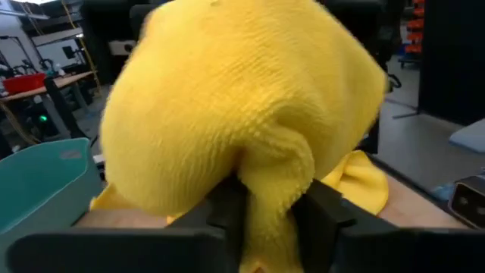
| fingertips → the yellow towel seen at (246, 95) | 4.7 cm |
